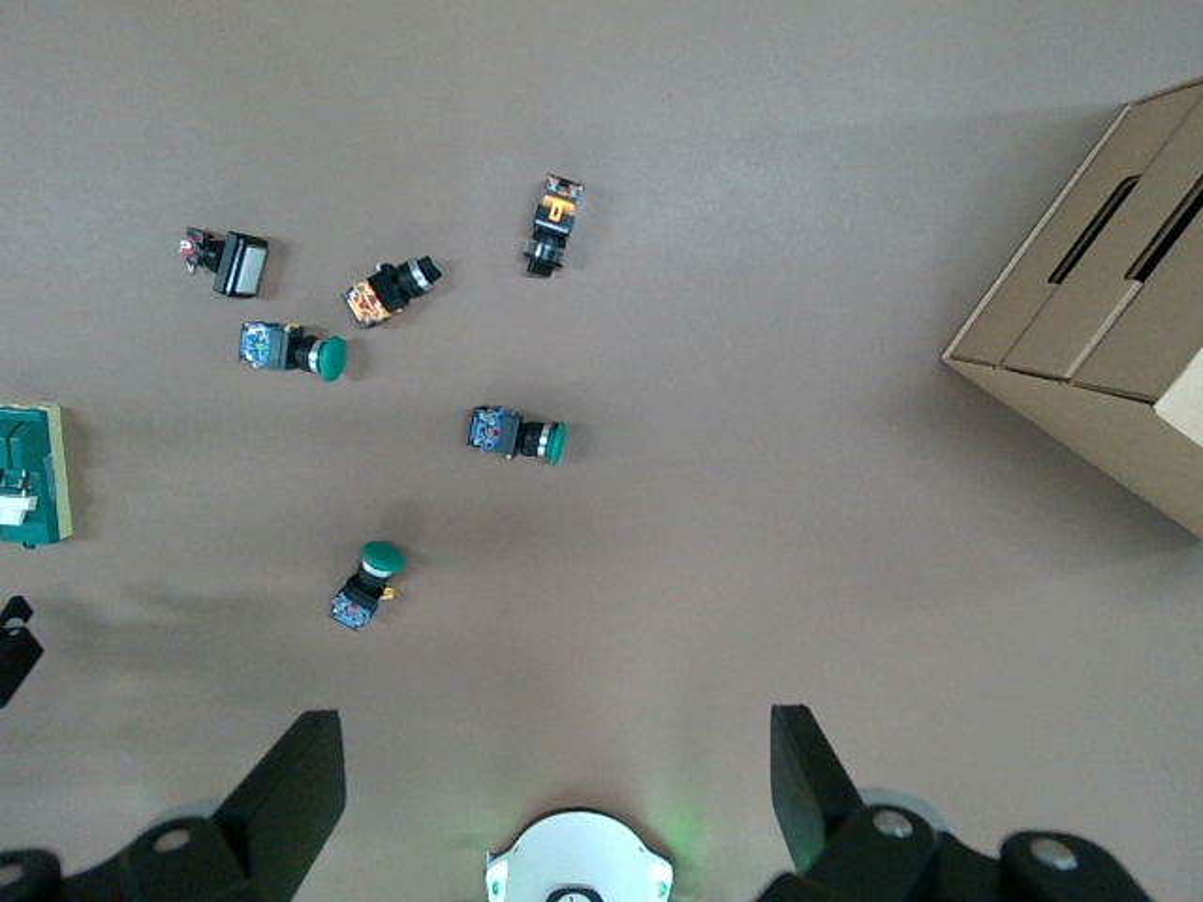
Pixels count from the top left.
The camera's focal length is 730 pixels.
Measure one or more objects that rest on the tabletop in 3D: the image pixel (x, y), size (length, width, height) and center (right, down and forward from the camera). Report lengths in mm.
1. black plastic part: [239, 269], [50, 44, 33], [-297, -154, 592] mm
2. black plastic part: [544, 262], [34, 25, 30], [-46, -159, 591] mm
3. black plastic part: [395, 288], [52, 37, 28], [-158, -141, 597] mm
4. small motor with green cap: [275, 346], [83, 37, 33], [-254, -86, 607] mm
5. small motor with green cap: [493, 429], [80, 39, 30], [-70, -16, 624] mm
6. small motor with green cap: [358, 600], [82, 41, 34], [-207, 119, 654] mm

